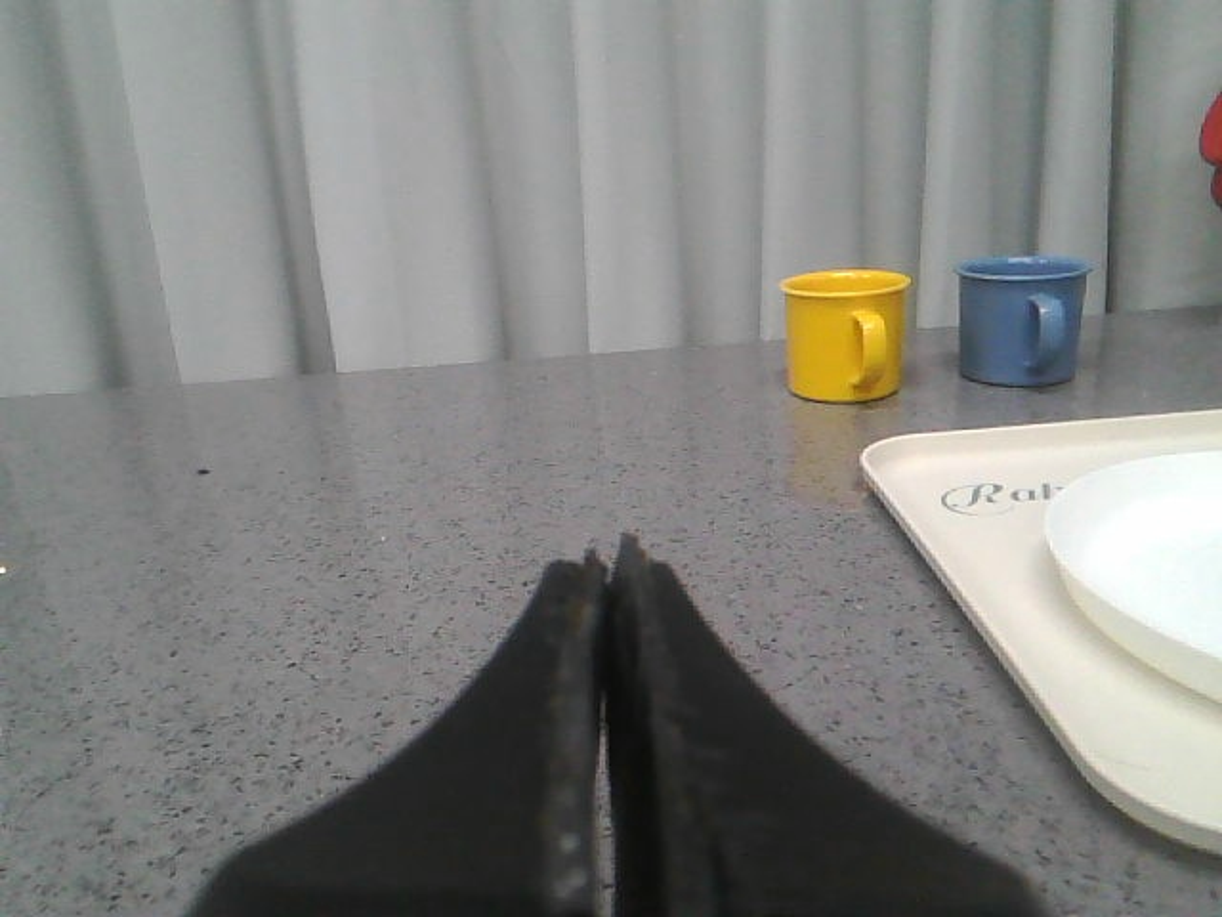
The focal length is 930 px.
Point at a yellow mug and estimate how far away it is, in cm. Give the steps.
Location: (842, 314)
Edge pixels: (787, 336), (902, 336)
Size in the image = 902 - 787 = 115 px
Actual size: about 6.6 cm
Depth = focal length * actual size / size in the image = 930 * 6.6 / 115 = 53.4 cm
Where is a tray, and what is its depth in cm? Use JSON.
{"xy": [969, 491], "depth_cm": 41.4}
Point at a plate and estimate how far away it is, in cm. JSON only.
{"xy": [1135, 526], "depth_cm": 36.0}
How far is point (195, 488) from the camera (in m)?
0.505
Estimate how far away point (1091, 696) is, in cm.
27.0
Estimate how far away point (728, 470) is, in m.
0.465
